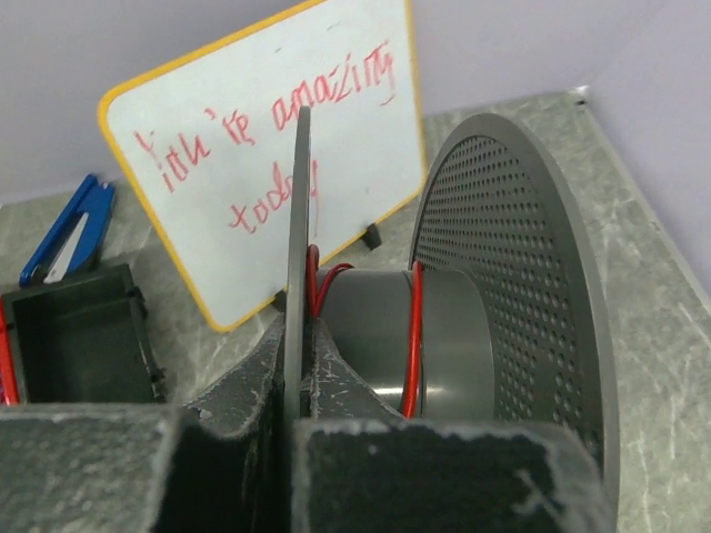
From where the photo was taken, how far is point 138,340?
45.3cm

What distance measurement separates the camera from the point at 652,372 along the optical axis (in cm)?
67.7

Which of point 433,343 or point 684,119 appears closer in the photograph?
point 433,343

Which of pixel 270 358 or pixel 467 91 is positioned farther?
pixel 467 91

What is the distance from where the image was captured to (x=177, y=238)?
442 mm

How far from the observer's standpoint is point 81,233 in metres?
0.53

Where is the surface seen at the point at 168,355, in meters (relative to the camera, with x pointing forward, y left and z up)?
(0.529, 0.212, -0.101)

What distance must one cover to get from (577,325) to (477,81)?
2.306 ft

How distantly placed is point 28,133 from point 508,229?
1.742ft

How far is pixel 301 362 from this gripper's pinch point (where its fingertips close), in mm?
48

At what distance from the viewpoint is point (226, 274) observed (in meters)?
0.50

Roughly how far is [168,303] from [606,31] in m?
0.74

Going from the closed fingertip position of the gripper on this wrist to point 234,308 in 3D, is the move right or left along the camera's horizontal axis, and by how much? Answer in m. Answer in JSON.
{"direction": "left", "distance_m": 0.118}

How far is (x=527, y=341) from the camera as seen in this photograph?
137 mm

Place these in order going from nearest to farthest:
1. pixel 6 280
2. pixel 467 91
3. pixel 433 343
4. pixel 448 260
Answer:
pixel 433 343
pixel 448 260
pixel 6 280
pixel 467 91

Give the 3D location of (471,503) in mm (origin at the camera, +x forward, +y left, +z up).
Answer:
(31, -7, -15)

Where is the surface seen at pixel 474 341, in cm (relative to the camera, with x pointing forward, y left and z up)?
(16.0, -3.9, -2.5)

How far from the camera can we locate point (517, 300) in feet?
0.47

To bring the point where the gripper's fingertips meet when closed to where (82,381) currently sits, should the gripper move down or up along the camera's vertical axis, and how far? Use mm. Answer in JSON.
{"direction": "down", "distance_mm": 106}

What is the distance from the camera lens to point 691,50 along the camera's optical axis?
0.72 meters

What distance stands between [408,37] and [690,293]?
57.3 centimetres

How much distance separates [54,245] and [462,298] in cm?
51.4

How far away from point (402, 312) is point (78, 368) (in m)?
0.47

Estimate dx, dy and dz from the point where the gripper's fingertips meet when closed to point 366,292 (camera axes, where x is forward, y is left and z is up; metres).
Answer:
(0.021, -0.020, 0.009)

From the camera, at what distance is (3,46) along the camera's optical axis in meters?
0.39

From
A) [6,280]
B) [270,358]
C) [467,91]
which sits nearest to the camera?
[270,358]

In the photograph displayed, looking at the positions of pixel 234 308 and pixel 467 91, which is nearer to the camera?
pixel 234 308
